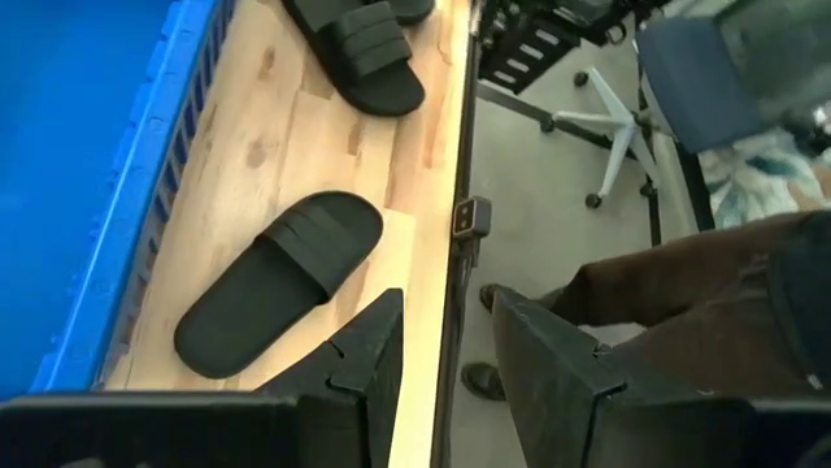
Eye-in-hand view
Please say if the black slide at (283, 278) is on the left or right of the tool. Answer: Left.
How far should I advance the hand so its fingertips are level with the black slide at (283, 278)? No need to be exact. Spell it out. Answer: Twenty-eight centimetres.
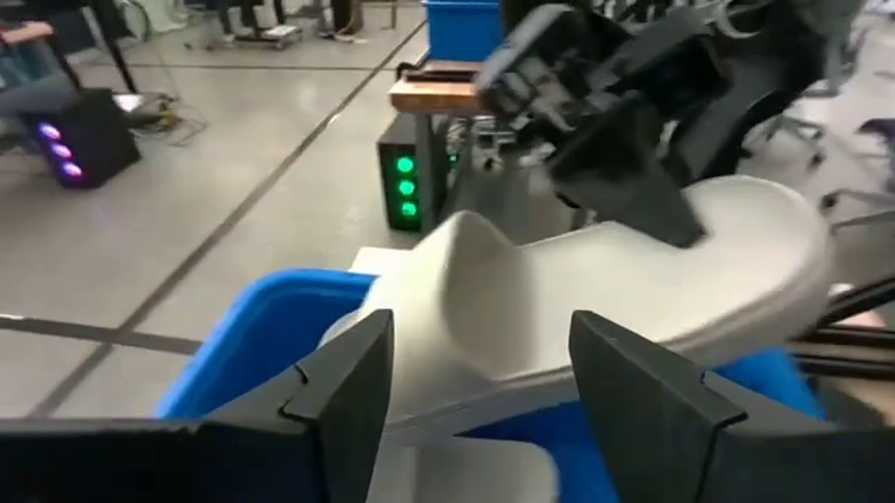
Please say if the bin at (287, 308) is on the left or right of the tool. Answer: Left.
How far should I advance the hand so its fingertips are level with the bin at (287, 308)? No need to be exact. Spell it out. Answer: Twenty-seven centimetres.
